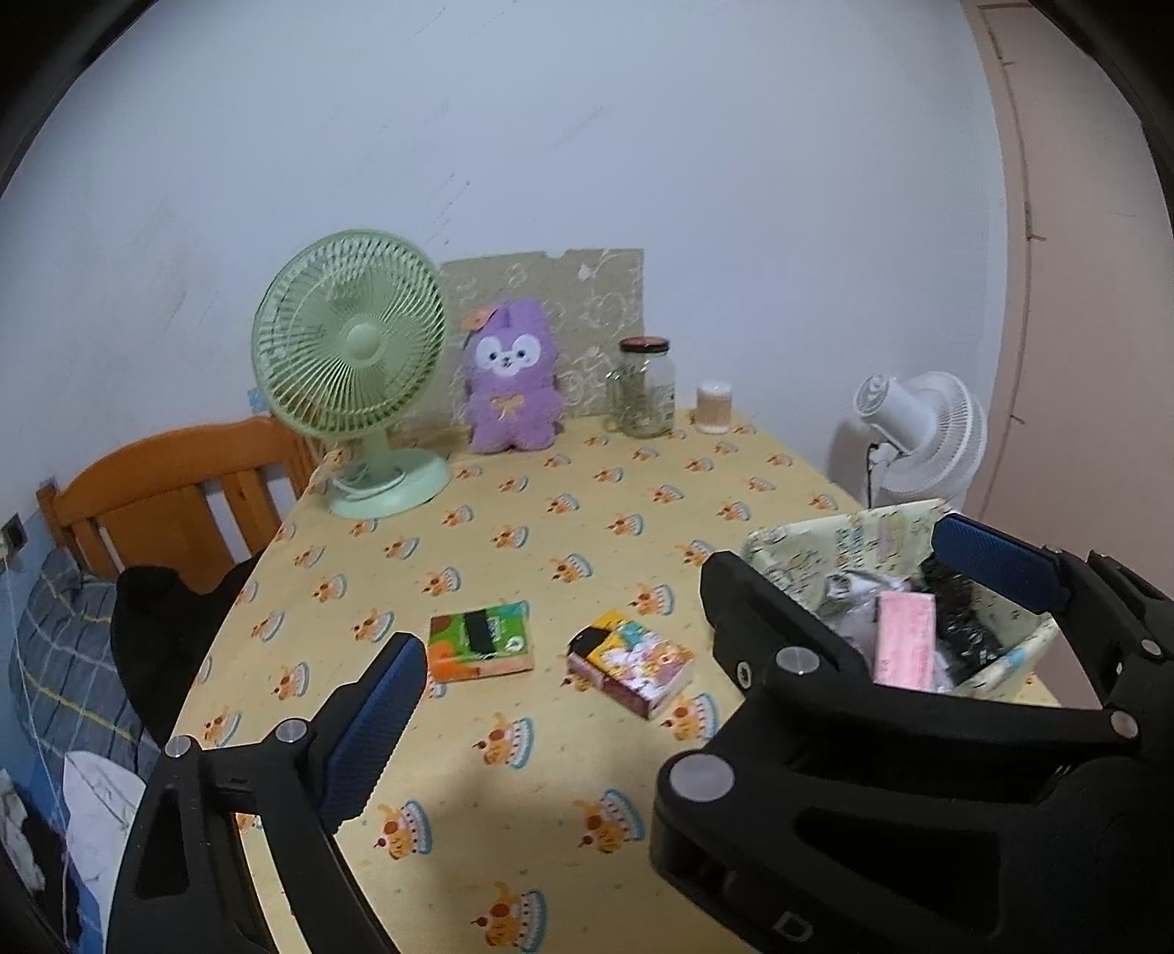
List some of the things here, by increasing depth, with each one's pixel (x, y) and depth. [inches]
- patterned storage bin: [797, 558], 10.9 in
- green orange box: [495, 641], 11.8 in
- green electric fan: [350, 331], 14.1 in
- purple plush toy: [511, 353], 23.6 in
- glass jar: [641, 388], 24.8 in
- white electric fan: [933, 431], 26.2 in

